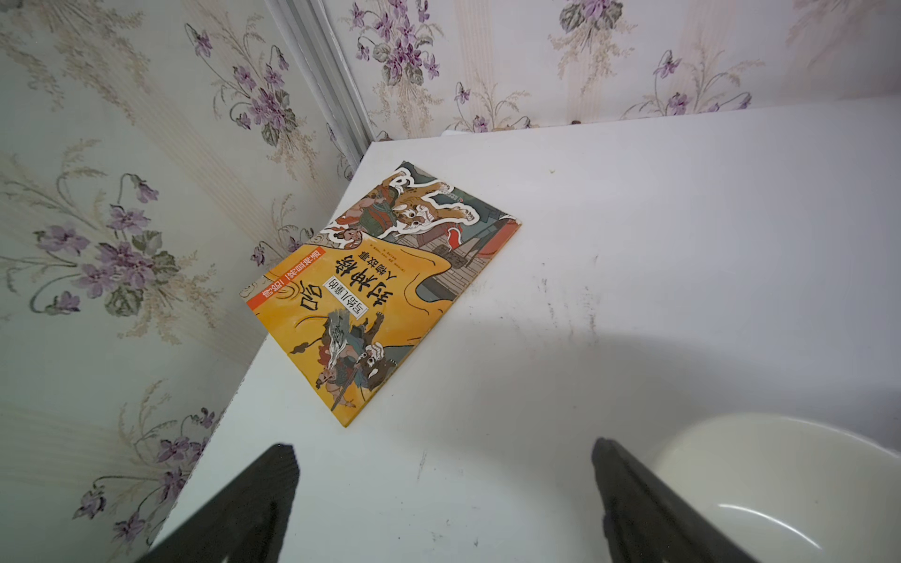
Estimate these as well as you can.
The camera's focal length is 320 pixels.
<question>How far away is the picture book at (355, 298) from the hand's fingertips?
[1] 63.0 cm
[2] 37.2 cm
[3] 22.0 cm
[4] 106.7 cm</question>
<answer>3</answer>
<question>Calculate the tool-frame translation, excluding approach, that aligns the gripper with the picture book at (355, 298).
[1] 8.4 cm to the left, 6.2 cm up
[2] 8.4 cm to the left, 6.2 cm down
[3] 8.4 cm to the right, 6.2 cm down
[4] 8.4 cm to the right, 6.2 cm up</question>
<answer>2</answer>
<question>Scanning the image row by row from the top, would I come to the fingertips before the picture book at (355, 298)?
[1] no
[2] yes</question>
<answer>1</answer>
